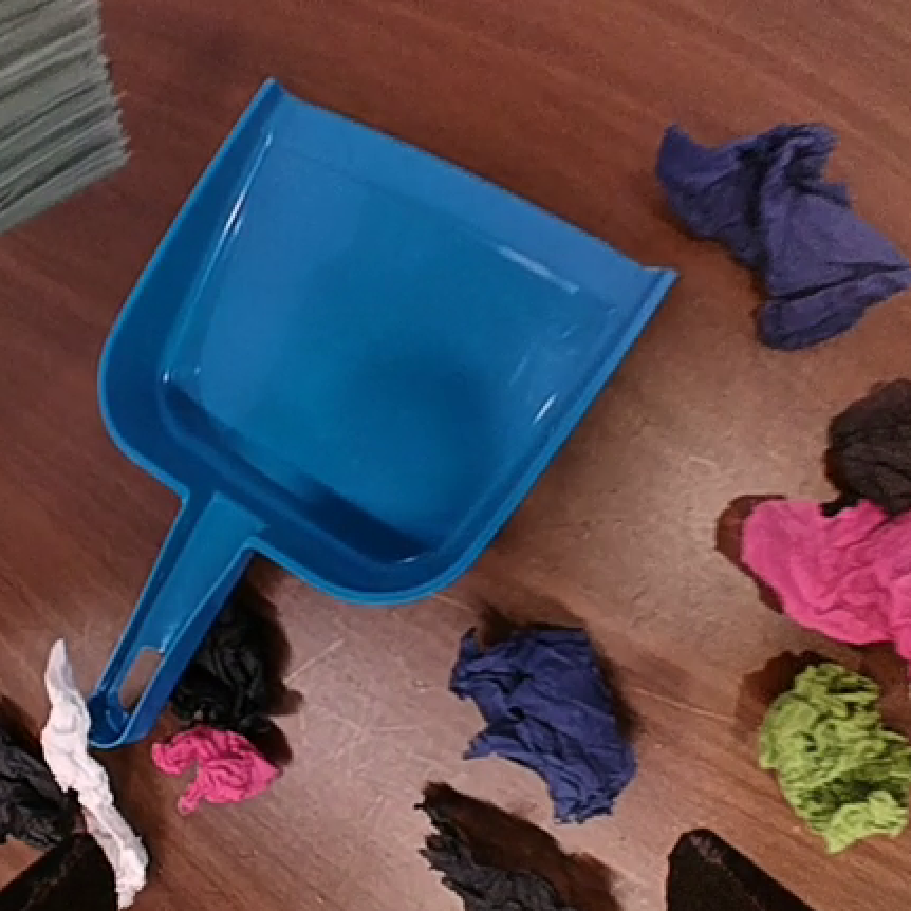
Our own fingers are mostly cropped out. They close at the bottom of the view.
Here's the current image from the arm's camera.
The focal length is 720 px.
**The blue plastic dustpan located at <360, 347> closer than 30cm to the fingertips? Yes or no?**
yes

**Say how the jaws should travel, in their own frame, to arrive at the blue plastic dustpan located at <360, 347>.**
left: 0.7cm, up: 4.9cm, forward: 12.6cm

